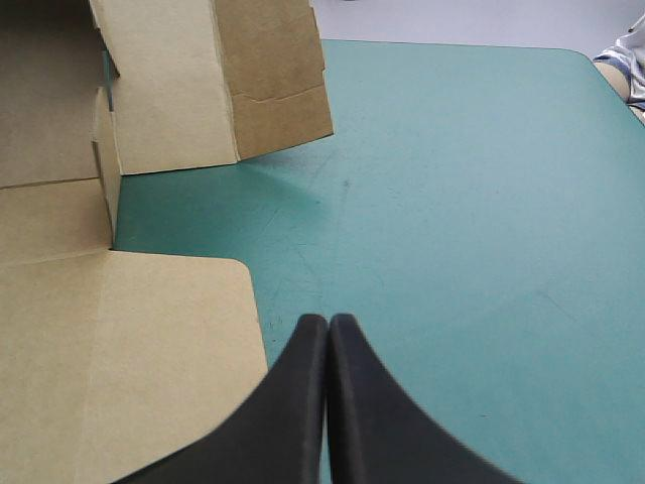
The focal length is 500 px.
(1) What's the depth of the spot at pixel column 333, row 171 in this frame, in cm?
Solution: 46.7cm
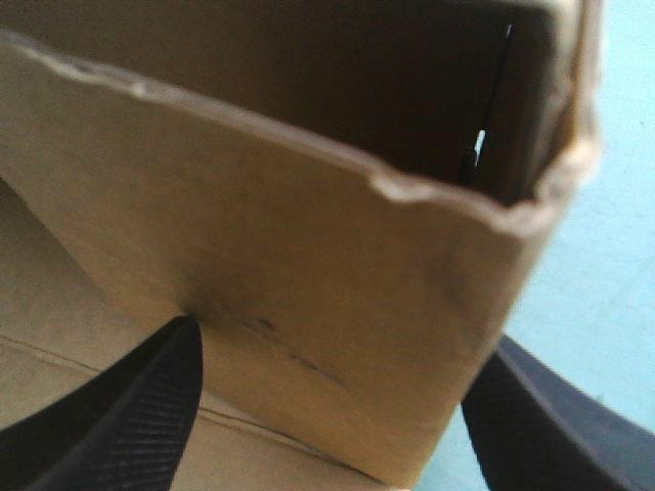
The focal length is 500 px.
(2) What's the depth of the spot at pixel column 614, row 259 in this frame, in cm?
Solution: 24.7cm
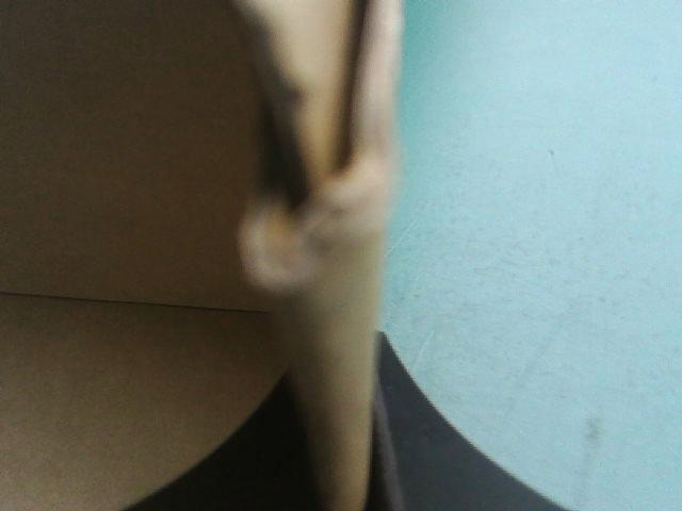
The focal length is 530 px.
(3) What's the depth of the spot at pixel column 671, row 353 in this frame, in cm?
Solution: 22.3cm
